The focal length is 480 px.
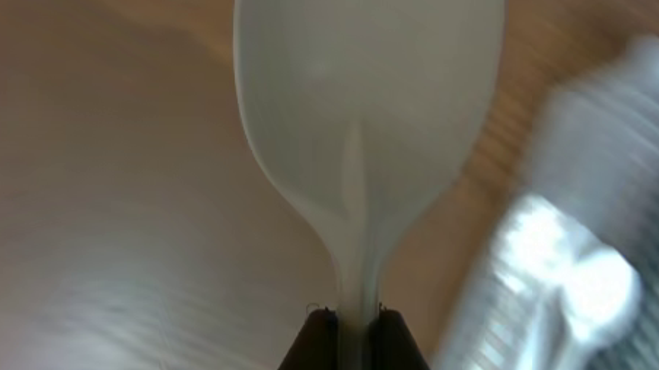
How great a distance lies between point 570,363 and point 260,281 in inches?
9.21

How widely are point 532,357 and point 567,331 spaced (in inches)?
1.30

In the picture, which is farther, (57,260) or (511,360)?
(511,360)

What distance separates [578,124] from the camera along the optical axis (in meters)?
0.34

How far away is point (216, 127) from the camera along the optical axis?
0.29m

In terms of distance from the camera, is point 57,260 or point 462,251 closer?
point 57,260

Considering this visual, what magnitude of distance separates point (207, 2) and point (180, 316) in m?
0.19

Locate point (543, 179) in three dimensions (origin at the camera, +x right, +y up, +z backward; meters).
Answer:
(0.153, 0.004, -0.332)

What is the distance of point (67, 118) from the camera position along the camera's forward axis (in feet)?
0.89

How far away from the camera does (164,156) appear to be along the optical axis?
0.28 meters

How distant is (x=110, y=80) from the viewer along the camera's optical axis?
27.4 centimetres

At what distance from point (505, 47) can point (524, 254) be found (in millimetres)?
147

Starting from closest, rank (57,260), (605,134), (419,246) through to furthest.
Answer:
(57,260) → (419,246) → (605,134)

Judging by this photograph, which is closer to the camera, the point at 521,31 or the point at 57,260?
the point at 57,260

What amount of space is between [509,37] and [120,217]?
0.28 metres

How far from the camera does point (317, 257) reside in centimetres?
30.2

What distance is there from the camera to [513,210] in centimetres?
32.9

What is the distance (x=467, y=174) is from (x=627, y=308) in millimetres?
166

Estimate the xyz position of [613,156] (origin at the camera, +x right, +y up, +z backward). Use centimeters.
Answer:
(21.2, 2.1, -34.2)

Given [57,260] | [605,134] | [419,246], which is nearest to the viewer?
[57,260]

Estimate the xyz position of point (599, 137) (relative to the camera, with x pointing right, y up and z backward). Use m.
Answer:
(0.200, 0.035, -0.340)

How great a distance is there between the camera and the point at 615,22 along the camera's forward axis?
13.49 inches

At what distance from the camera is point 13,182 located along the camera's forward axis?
26.5 cm
